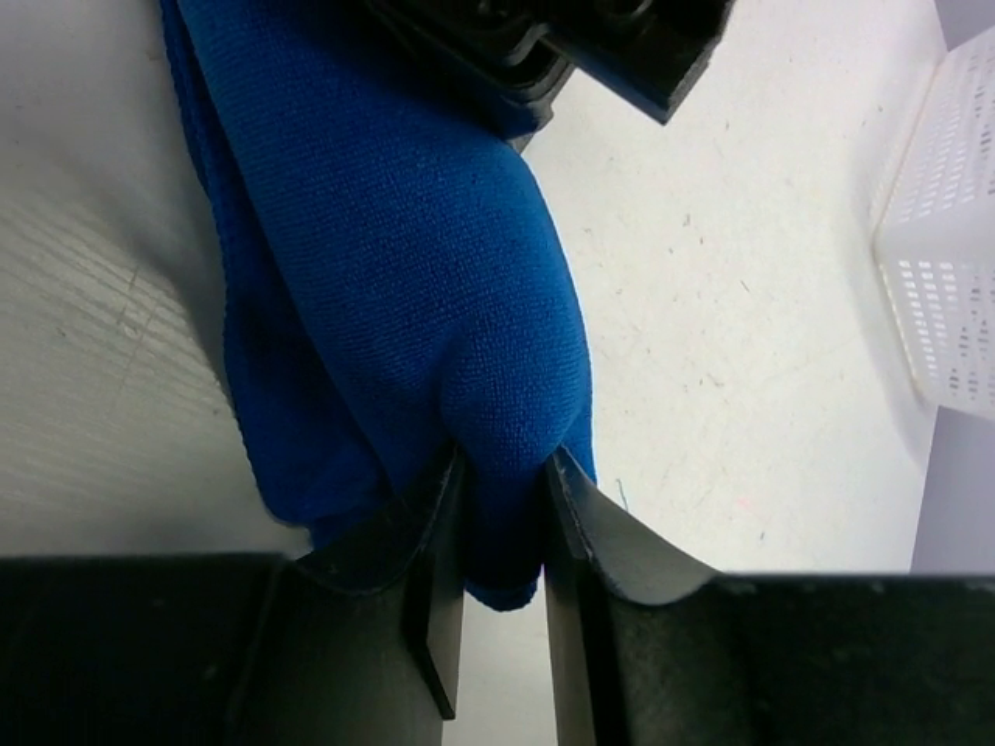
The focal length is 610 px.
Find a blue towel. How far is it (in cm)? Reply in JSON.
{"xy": [401, 311], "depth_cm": 12.4}
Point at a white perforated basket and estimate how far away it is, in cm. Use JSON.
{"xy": [938, 226], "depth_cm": 41.1}
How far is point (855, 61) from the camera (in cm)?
42.4
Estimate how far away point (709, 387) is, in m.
0.304
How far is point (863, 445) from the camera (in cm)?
45.8
